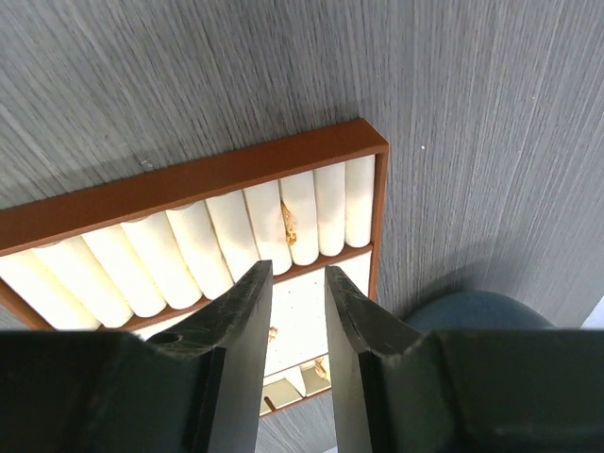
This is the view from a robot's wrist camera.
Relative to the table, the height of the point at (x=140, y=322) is 2.2 centimetres.
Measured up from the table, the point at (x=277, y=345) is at 2.3 centimetres.
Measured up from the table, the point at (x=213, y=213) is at 2.1 centimetres.
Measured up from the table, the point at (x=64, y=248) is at 2.1 centimetres.
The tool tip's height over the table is 4.1 centimetres.
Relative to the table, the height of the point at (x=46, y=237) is 2.1 centimetres.
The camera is 13.4 centimetres above the table.
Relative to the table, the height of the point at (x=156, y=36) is 0.0 centimetres.
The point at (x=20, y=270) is 2.0 centimetres above the table.
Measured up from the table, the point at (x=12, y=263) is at 2.0 centimetres.
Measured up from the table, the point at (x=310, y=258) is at 2.1 centimetres.
